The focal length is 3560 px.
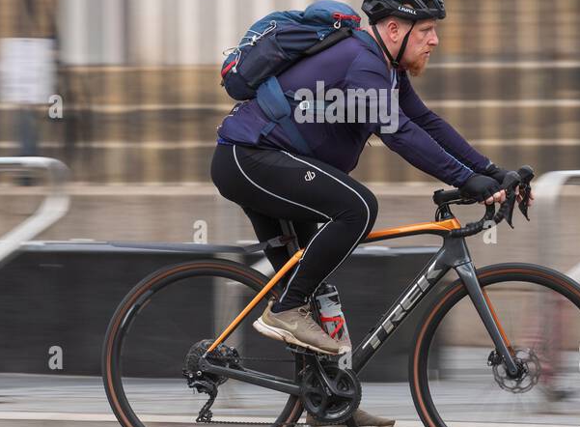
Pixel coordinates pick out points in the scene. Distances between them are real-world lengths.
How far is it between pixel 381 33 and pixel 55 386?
3.94 m

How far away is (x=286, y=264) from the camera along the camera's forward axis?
14.0 metres

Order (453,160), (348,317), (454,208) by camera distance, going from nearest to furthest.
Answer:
(453,160)
(348,317)
(454,208)

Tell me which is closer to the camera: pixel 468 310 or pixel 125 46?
pixel 468 310

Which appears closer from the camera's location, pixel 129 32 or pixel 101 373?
pixel 101 373

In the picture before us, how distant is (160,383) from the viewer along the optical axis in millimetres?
14391

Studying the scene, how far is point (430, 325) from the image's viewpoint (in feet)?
44.9

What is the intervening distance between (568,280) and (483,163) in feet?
1.87

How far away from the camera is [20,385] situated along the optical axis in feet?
55.9

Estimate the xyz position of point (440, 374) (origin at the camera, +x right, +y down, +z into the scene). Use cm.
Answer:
(58, 62, 1378)

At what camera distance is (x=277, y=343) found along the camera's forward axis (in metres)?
14.1

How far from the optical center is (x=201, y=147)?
2062 centimetres

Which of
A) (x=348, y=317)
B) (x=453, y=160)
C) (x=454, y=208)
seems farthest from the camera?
(x=454, y=208)

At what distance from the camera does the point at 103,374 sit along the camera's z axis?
14347 mm

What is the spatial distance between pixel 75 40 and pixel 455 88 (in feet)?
7.76

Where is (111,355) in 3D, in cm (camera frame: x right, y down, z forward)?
(-71, 57, 1428)

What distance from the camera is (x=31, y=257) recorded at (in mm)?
16981

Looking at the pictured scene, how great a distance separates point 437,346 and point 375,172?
6.78m

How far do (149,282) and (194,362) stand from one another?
43 cm

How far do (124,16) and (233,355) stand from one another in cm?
705

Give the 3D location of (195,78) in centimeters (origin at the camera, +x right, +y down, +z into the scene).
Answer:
(-55, -78, 2066)

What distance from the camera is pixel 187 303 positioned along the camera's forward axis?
14290 millimetres

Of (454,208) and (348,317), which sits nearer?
(348,317)
